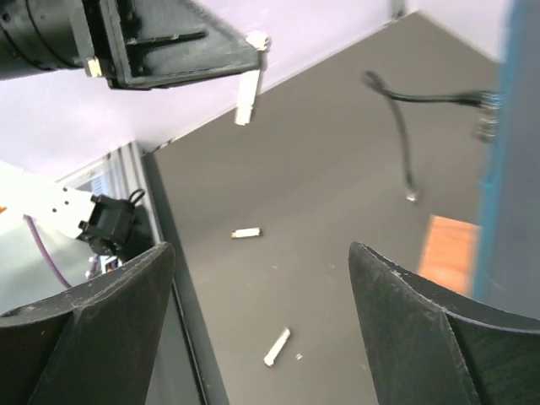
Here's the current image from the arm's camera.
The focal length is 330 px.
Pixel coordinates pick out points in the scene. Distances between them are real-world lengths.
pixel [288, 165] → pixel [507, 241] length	47.4 centimetres
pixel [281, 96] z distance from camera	75.2 centimetres
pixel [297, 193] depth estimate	61.0 centimetres
